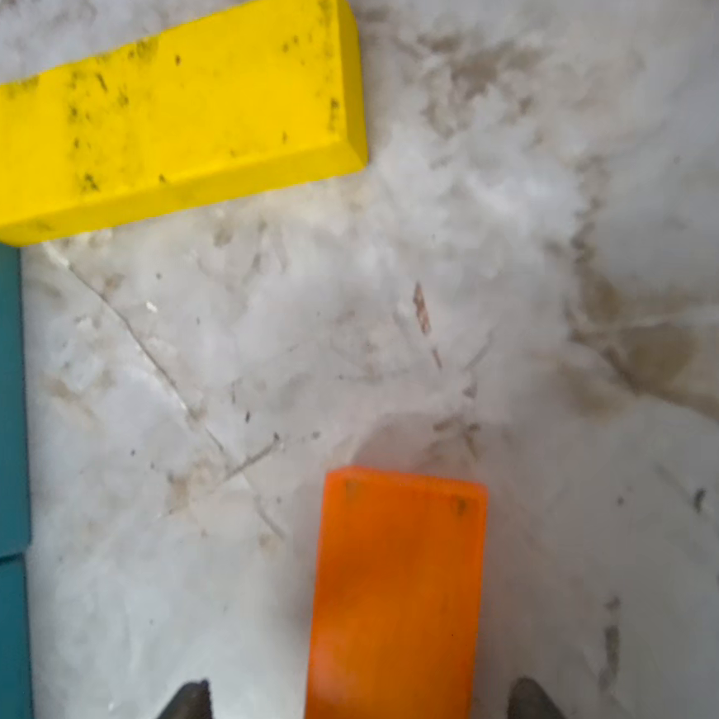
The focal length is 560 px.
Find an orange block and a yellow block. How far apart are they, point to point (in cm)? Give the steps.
Orange block: pixel (397, 601), depth ~ 9.4 cm
Yellow block: pixel (215, 113), depth ~ 10.6 cm
Difference across the image ~ 8.9 cm
Depth difference = 10.6 - 9.4 = 1.2 cm
Distance = sqrt(difference across the image**2 + depth difference**2) = sqrt(8.9**2 + 1.2**2) = 9.0 cm
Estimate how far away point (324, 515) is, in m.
0.098
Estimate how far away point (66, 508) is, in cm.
12.9
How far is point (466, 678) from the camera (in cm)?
9.2
